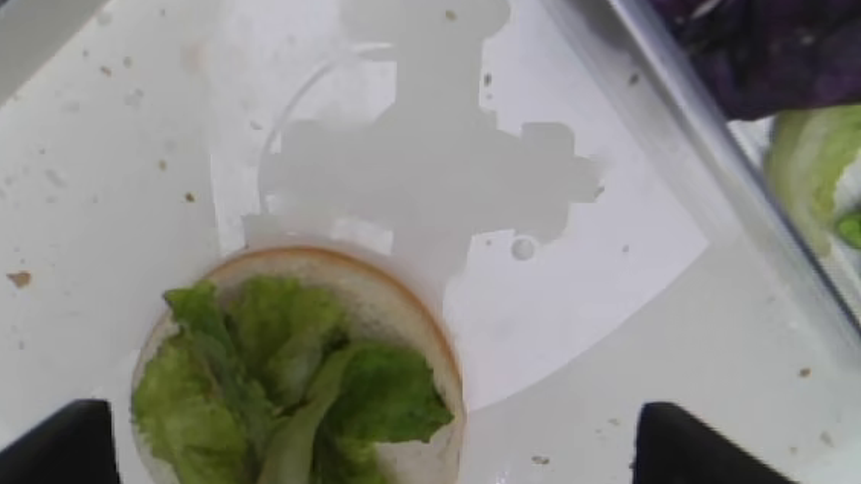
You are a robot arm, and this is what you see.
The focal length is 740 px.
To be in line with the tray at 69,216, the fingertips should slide 85 mm to the left.
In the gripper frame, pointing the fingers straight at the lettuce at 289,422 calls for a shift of 20 mm to the left and 25 mm down.
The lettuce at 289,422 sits 57 mm from the gripper's fingertips.
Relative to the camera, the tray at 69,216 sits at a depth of 208 mm.
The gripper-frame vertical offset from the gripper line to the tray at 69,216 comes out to 7 mm up.
